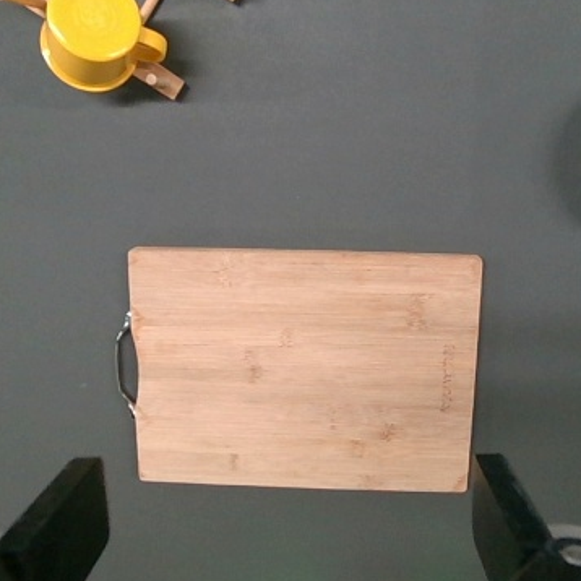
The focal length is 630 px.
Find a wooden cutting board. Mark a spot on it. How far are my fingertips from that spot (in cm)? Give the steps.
Where the fingertips would meet: pixel (291, 496), depth: about 16.4 cm
Wooden cutting board: pixel (299, 369), depth: about 60.5 cm
Forward = object depth - fingertip depth = 60.5 - 16.4 = 44.1 cm
Right of the fingertips: about -2.0 cm
Down from the fingertips: about 4.4 cm
Total distance = sqrt(forward^2 + right^2 + down^2) = sqrt(44.1^2 + (-2.0)^2 + 4.4^2) = 44.4 cm
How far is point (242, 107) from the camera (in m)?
0.574
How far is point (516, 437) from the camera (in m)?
0.622
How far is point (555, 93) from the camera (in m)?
0.563
